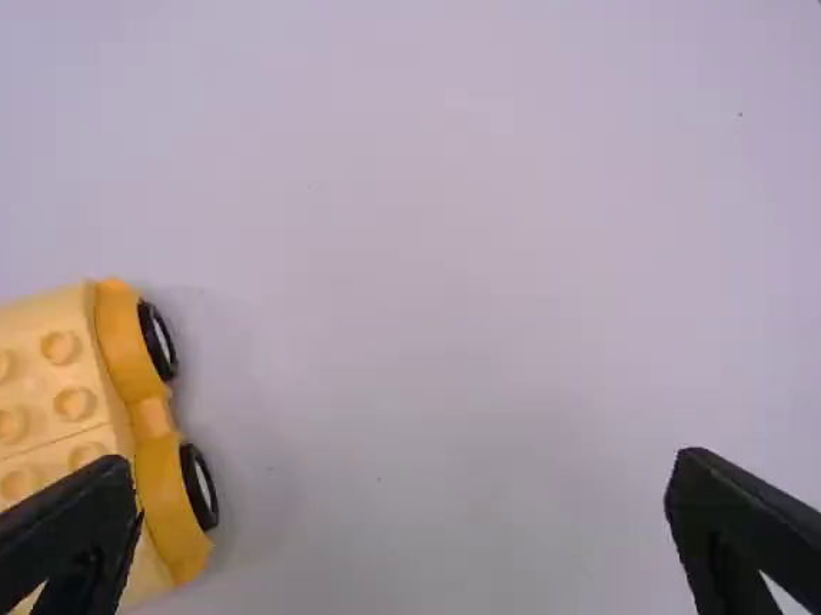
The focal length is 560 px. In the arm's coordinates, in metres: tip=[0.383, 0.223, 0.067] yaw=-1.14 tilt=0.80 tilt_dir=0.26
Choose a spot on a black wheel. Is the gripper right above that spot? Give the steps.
Black wheel: at (196, 478)
Spot straight below the gripper: (354, 478)
Error right in the image ≈ -0.048 m
Error up in the image ≈ 0.000 m
Image right, in the arm's axes = (cos(yaw), sin(yaw)) = (cos(-1.14), sin(-1.14)) = (0.418, -0.909)
Image up, in the arm's axes = (-sin(yaw), cos(yaw)) = (0.909, 0.418)
Move = error right × image right + error up × image up = -0.048 × (0.418, -0.909) + 0.000 × (0.909, 0.418) = (-0.020, 0.044) m
Goal = tip + move = (0.383, 0.223) + (-0.020, 0.044) = (0.363, 0.267) m
Distance to move = √((-0.020)² + 0.044²) = 0.048 m
Lined up (within 0.02 m)? 0.048 ≥ 0.02, so no
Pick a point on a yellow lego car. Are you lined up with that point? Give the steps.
Yellow lego car: at (57, 375)
Spot straight below the gripper: (354, 478)
Error right in the image ≈ -0.085 m
Error up in the image ≈ 0.027 m
Image right, in the arm's axes = (cos(yaw), sin(yaw)) = (cos(-1.14), sin(-1.14)) = (0.418, -0.909)
Image up, in the arm's axes = (-sin(yaw), cos(yaw)) = (0.909, 0.418)
Move = error right × image right + error up × image up = -0.085 × (0.418, -0.909) + 0.027 × (0.909, 0.418) = (-0.011, 0.089) m
Goal = tip + move = (0.383, 0.223) + (-0.011, 0.089) = (0.372, 0.312) m
Distance to move = √((-0.011)² + 0.089²) = 0.090 m
Lined up (within 0.02 m)? 0.090 ≥ 0.02, so no
